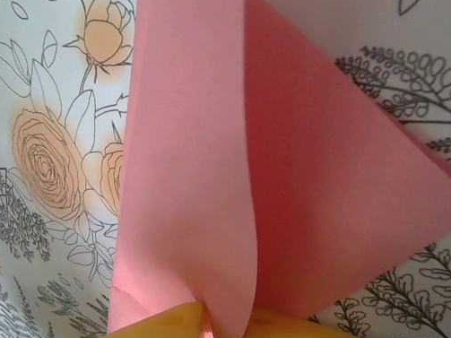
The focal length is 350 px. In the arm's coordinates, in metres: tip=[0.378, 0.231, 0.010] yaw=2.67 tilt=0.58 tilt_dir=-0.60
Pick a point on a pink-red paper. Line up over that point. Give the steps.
Pink-red paper: pixel (246, 124)
Going straight down, the gripper lands at: (220, 316)
Gap right in the picture ≈ 0.009 m
Gap up in the picture ≈ 0.053 m
Picture right, in the arm's axes = (cos(yaw), sin(yaw)) = (cos(2.67), sin(2.67)) = (-0.891, 0.454)
Picture up, in the arm's axes = (-sin(yaw), cos(yaw)) = (-0.454, -0.891)
Move = gap right × picture right + gap up × picture up = 0.009 × (-0.891, 0.454) + 0.053 × (-0.454, -0.891) = (-0.032, -0.043) m
Target = tip + move = (0.378, 0.231) + (-0.032, -0.043) = (0.346, 0.188) m
Distance to move = √((-0.032)² + (-0.043)²) = 0.054 m
Already lined up (within 0.02 m)? 0.054 ≥ 0.02, so no
